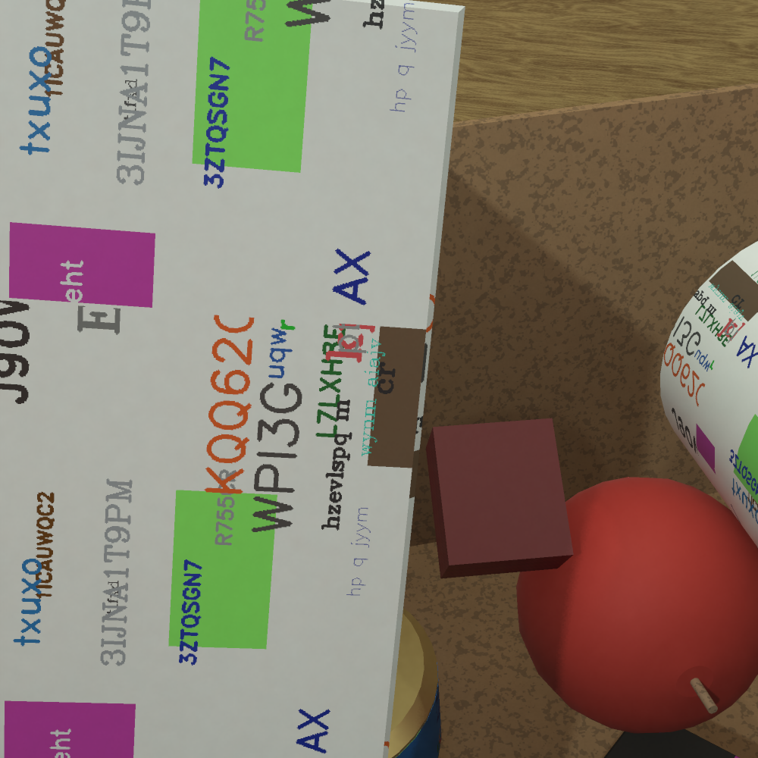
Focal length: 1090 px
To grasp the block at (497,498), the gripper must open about 3.4 centimeters.
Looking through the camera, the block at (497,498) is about 27.4 centimeters away.
